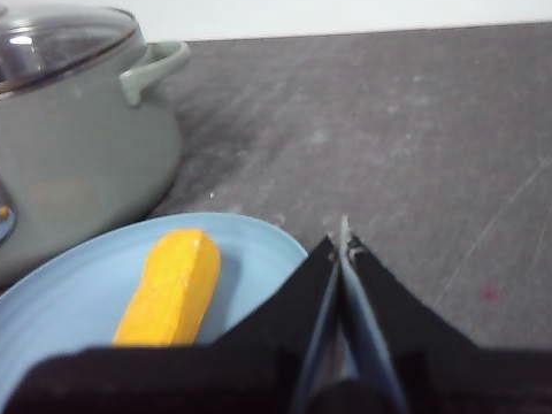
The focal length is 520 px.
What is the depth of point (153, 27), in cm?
85.9
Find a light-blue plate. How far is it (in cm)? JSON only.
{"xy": [69, 292], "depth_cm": 32.7}
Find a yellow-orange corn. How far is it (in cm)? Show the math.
Pixel: (173, 290)
Edge pixels: (140, 280), (207, 308)
Apparent size = sqrt((207 - 140)^2 + (308 - 280)^2) = 73 px
Physical size: about 4.0 cm
Depth = focal length * physical size / apparent size = 520 * 4.0 / 73 = 28.5 cm
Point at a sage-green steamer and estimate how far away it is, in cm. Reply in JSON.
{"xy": [58, 137], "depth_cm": 32.0}
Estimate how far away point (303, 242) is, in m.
0.361
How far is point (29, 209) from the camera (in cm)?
31.8
